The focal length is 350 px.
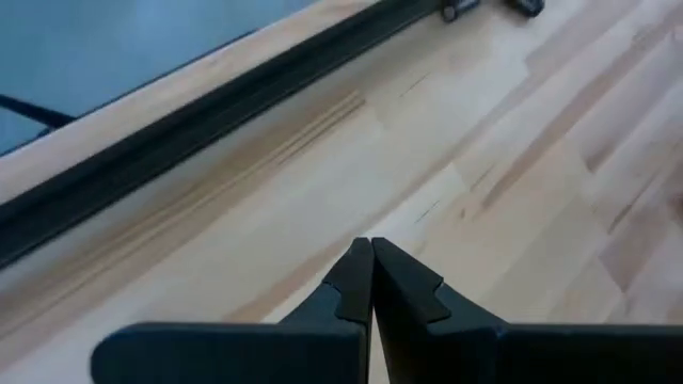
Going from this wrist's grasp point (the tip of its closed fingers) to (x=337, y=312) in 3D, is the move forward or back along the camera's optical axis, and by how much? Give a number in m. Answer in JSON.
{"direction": "back", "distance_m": 0.049}

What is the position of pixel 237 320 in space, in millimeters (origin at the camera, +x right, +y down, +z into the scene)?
(-58, 68, 186)

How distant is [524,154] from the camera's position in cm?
26.9

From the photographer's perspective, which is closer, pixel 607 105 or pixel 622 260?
pixel 622 260

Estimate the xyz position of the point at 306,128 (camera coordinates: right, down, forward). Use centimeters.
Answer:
(-2.3, -4.1, 21.4)

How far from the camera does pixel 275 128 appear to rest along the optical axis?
0.208m

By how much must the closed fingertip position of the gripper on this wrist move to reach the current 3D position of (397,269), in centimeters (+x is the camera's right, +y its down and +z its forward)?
(0.3, -0.1, -2.8)

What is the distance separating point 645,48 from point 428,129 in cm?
27.6

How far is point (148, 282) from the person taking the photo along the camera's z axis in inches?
6.91

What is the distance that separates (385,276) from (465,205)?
0.178 m

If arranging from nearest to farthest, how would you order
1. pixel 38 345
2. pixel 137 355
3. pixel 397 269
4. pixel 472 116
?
pixel 137 355
pixel 397 269
pixel 38 345
pixel 472 116

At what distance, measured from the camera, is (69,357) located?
0.161 meters

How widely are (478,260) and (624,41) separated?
27.8cm

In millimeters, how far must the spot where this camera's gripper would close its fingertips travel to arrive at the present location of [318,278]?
102

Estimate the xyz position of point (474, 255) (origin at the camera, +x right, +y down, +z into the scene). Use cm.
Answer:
(9.1, 4.2, 24.0)

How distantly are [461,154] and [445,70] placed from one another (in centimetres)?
6.3

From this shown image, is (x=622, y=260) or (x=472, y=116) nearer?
(x=472, y=116)

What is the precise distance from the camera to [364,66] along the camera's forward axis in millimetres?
233

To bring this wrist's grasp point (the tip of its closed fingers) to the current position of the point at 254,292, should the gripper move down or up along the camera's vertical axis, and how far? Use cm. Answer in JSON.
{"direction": "down", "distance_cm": 3.5}

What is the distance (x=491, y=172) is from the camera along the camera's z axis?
256mm

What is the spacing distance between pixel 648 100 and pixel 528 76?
0.148 m

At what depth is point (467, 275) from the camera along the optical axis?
236 mm

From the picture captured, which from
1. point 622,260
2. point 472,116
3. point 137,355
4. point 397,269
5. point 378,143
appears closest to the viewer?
point 137,355

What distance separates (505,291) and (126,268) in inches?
9.36

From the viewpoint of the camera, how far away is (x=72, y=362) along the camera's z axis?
0.161 meters

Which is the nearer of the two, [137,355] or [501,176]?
[137,355]

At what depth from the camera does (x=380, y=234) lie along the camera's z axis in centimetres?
22.0
